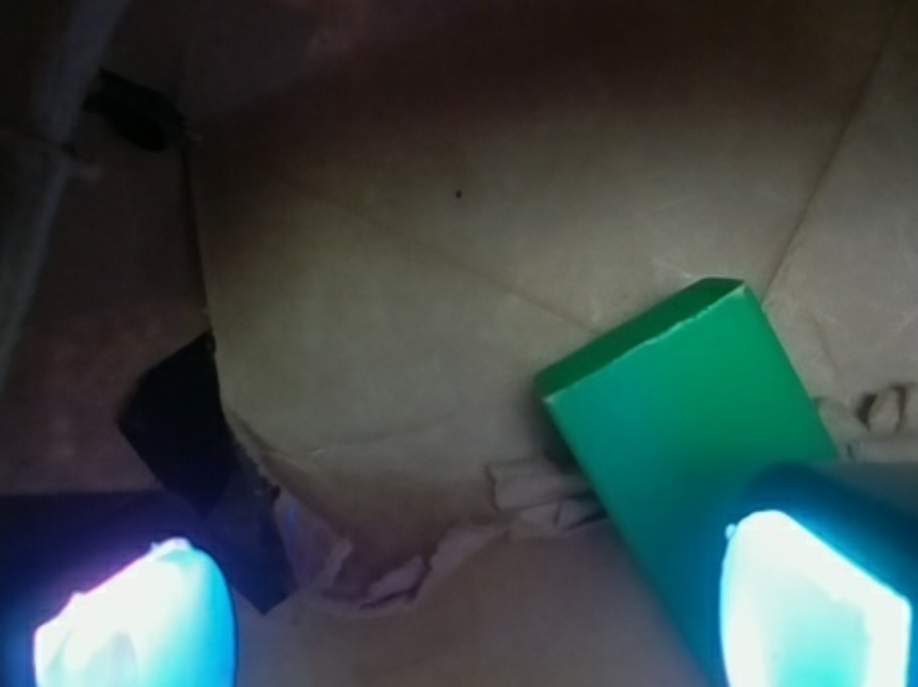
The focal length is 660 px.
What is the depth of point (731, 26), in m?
0.103
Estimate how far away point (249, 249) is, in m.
0.120
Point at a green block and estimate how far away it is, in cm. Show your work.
Pixel: (684, 413)
Edges: (625, 540), (821, 422)
Size in pixels = sqrt((821 - 625)^2 + (540 - 422)^2) = 229 px
Actual size: about 2.9 cm
Depth = focal length * actual size / size in pixels = 660 * 2.9 / 229 = 8.4 cm
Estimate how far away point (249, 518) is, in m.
0.111
